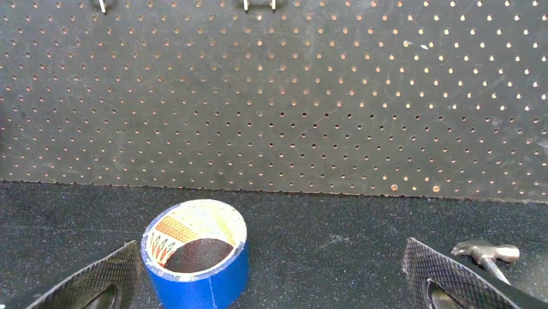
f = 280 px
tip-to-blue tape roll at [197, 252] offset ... left 79 mm, down 146 mm and forward 130 mm
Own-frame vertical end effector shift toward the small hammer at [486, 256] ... down
